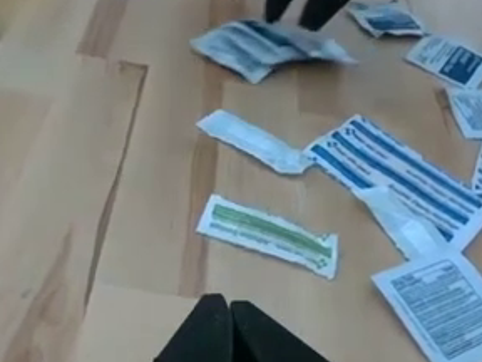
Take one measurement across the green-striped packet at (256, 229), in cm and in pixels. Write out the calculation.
Real size ≈ 6.1 cm
Opposite edges: (204, 211), (337, 259)
Size in pixels = √((337 − 204)² + (259 − 211)²) = 141 px
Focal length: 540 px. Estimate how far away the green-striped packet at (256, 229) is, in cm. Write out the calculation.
Distance = focal length × real size ÷ size in pixels = 540 × 6.1 ÷ 141 = 23.4 cm
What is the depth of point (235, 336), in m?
0.088
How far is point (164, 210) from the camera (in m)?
0.239
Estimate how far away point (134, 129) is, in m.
0.273
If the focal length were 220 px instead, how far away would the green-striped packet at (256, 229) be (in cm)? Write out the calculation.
Distance = focal length × real size ÷ size in pixels = 220 × 6.1 ÷ 141 = 9.5 cm
